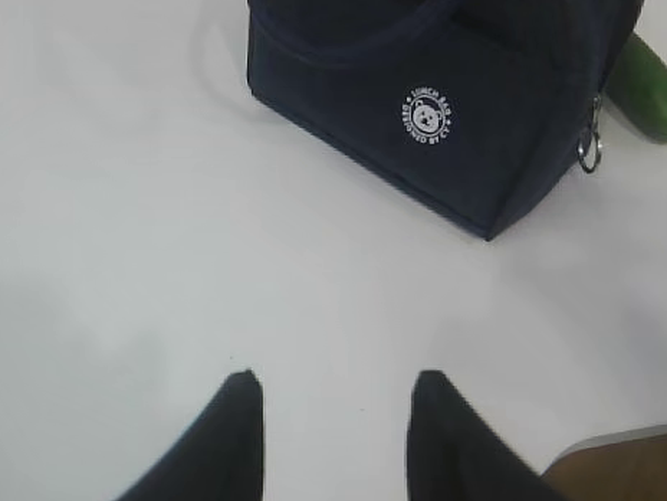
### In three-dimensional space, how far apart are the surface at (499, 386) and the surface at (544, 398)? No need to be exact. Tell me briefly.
24 millimetres or so.

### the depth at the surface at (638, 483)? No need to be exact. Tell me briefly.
About 1063 millimetres from the camera.

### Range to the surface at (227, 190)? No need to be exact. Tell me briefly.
465 millimetres from the camera.

